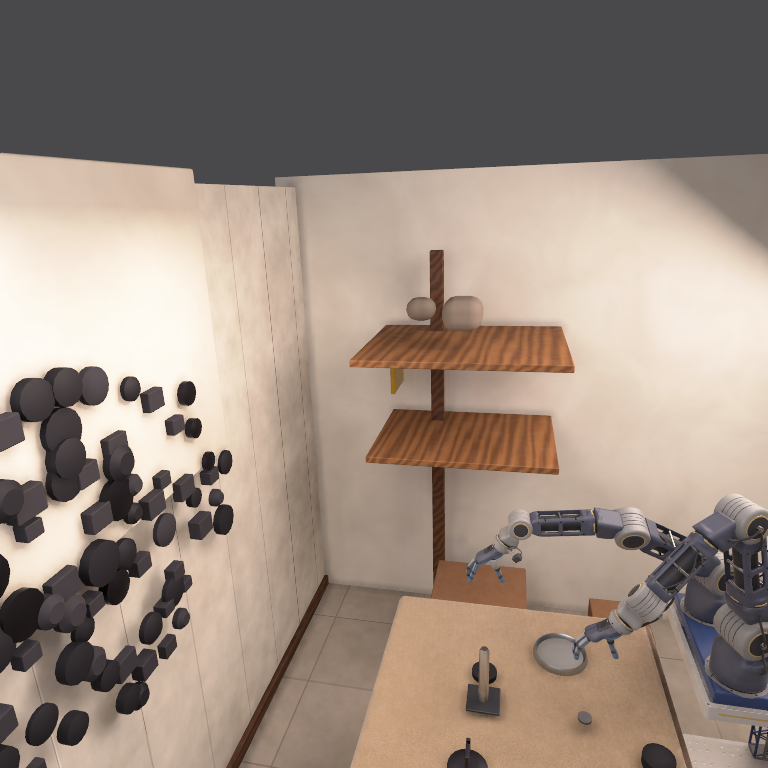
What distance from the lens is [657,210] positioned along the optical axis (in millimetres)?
2492

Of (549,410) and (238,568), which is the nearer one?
(238,568)

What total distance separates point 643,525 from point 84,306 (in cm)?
161.8

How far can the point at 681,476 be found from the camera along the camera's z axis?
9.245 feet

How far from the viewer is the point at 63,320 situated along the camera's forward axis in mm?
1313

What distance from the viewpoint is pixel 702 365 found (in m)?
2.643

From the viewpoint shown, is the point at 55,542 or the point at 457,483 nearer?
the point at 55,542

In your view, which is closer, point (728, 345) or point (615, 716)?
point (615, 716)

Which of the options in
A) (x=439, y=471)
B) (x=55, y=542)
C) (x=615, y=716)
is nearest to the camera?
(x=55, y=542)

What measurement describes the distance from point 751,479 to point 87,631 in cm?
281.4

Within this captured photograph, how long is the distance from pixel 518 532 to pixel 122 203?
56.41 inches

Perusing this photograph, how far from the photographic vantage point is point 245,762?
2370 mm

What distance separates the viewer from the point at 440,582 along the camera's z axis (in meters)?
2.884

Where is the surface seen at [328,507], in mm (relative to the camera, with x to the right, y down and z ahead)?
(-318, 707, 3310)

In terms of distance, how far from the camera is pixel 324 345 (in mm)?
3014

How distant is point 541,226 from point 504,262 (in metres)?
0.224

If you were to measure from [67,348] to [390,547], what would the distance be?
7.701 feet

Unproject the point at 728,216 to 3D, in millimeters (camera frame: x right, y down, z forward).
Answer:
(1454, -707, 2441)

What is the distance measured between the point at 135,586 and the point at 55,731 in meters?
0.387

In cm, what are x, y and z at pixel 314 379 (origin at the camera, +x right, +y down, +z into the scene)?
(-37.1, -2.4, 308.6)

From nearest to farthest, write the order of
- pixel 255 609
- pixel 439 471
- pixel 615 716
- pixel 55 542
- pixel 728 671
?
pixel 55 542
pixel 728 671
pixel 615 716
pixel 255 609
pixel 439 471

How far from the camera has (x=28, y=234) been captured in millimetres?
1211

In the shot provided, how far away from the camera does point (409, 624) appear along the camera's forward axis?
2.105 meters
